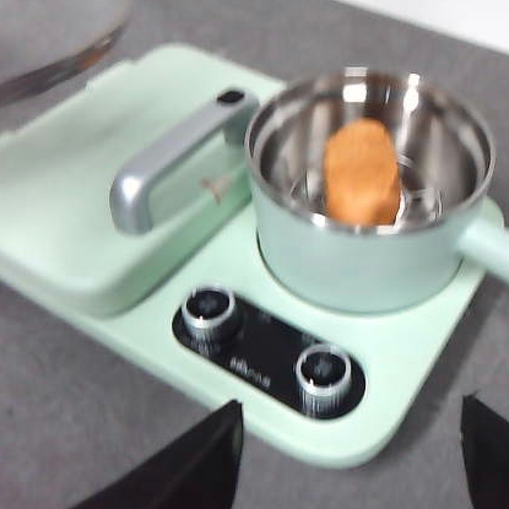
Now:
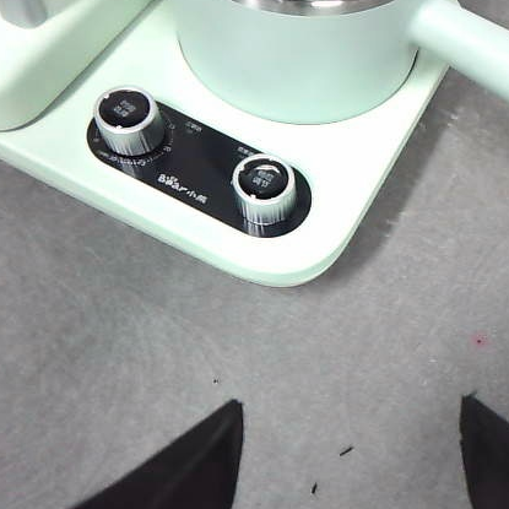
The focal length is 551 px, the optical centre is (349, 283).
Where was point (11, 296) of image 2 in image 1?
[85, 463]
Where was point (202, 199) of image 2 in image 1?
[267, 381]
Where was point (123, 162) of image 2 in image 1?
[201, 347]
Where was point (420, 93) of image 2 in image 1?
[465, 290]
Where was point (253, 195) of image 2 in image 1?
[312, 381]
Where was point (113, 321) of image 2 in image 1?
hidden
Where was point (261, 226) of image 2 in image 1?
[318, 412]
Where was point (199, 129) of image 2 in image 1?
[269, 321]
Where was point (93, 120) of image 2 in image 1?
[179, 310]
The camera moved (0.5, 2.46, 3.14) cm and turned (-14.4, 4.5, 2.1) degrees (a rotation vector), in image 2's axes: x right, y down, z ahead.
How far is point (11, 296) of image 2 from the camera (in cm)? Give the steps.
In image 1: (85, 463)
Lens distortion: small
Without the rotation = (85, 463) rotated by (14.4, -4.5, -2.1) degrees = (49, 333)
Disparity in x = 49 − 11 = 38 px
Pixels from centre = 49 − 349 = -300 px
Depth = (focal length × move right − pixels from centre × move ahead) ÷ disparity = (551 × 0.5 − (-300) × 3.14) ÷ 38 = (275.5 − (-942)) ÷ 38 = 1217.5 ÷ 38 = 32.0 cm
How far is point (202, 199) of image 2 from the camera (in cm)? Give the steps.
In image 1: (267, 381)
Lens distortion: small
Without the rotation = (267, 381) rotated by (14.4, -4.5, -2.1) degrees = (224, 246)
Disparity in y = 246 − 199 = 47 px
Pixels from centre = 246 − 283 = -37 px
Depth = (focal length × move down − pixels from centre × move ahead) ÷ disparity = (551 × 2.46 − (-37) × 3.14) ÷ 47 = (1355.46 − (-116.18)) ÷ 47 = 1471.64 ÷ 47 = 31.3 cm
